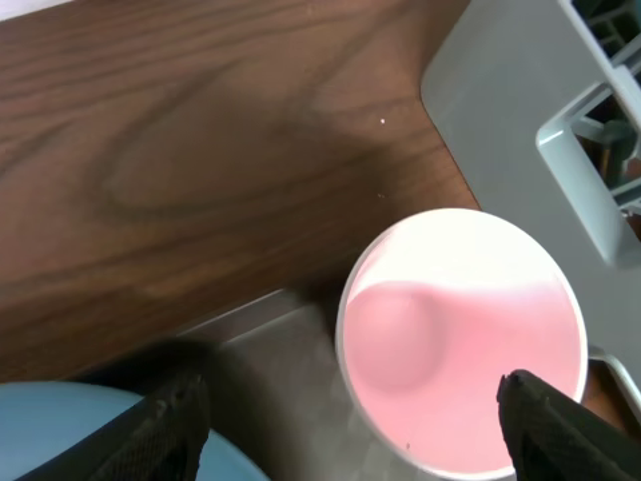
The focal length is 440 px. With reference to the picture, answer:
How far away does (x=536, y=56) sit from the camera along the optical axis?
0.512ft

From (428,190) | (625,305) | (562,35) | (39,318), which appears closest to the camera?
(562,35)

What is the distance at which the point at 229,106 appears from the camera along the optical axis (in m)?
0.230

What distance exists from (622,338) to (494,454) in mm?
93

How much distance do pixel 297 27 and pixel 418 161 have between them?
0.103 meters

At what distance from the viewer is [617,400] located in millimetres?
207

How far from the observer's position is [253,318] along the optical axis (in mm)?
202

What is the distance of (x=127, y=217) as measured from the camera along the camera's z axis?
0.693ft

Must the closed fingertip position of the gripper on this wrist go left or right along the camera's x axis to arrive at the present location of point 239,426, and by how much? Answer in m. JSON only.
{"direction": "left", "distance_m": 0.041}

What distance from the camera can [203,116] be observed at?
0.227 m

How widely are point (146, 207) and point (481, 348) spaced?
164 millimetres

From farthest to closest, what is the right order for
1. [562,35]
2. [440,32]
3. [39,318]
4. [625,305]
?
[440,32] > [39,318] > [625,305] > [562,35]

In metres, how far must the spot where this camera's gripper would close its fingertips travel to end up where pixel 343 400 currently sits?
0.110

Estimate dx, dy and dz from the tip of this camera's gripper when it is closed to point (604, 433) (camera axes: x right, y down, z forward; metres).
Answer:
(0.037, -0.005, -0.033)

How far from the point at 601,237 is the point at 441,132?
0.102 meters

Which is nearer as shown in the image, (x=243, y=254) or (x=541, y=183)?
(x=541, y=183)

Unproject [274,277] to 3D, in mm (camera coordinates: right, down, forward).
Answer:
(-22, 18, 210)

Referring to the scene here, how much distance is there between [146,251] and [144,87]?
8.6cm

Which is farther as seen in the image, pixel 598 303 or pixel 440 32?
pixel 440 32

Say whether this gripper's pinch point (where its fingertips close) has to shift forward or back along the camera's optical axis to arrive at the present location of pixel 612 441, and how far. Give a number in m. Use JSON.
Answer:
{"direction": "back", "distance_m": 0.035}

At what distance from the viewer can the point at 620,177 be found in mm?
219

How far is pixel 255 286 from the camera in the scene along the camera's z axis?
20.8 cm

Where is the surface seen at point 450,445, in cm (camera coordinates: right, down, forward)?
(3.9, 6.2, 12.7)

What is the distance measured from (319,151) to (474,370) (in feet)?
0.430

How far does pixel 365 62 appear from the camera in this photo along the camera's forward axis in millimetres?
244

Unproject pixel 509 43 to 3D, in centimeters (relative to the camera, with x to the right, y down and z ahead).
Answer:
(7.4, -7.8, 16.5)

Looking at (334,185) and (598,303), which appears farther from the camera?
(334,185)
